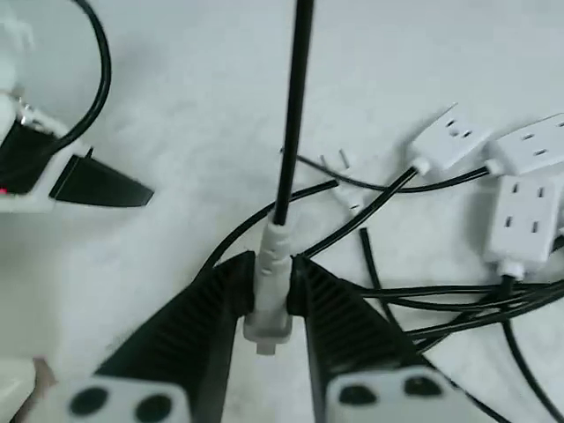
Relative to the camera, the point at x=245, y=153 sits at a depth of 0.280 m.
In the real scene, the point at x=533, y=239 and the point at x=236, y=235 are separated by 0.164 m, point to point.
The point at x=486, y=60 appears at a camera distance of 0.290 m.
